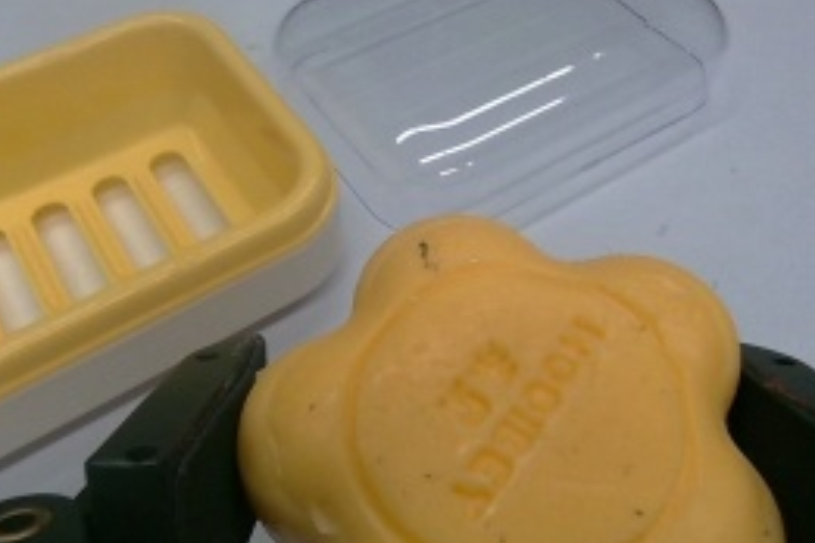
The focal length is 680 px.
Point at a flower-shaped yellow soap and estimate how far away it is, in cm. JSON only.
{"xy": [498, 472], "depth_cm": 6.7}
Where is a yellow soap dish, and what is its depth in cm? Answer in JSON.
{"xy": [29, 232], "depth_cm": 18.3}
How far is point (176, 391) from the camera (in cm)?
8.1
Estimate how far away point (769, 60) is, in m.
0.235
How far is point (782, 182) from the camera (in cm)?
20.6
